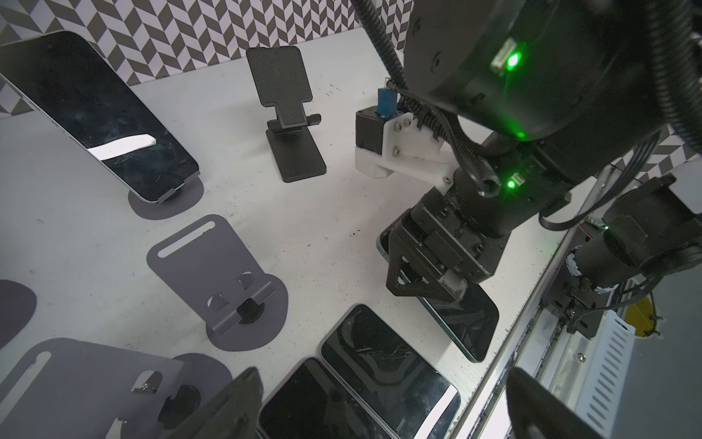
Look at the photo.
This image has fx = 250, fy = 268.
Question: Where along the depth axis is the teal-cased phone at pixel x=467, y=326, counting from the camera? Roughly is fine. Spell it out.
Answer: Twenty-five centimetres.

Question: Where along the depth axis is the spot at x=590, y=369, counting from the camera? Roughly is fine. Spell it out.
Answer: Twenty-nine centimetres.

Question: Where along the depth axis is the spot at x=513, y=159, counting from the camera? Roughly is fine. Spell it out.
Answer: Thirteen centimetres.

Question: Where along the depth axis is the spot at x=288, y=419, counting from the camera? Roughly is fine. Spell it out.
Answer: Twenty-three centimetres.

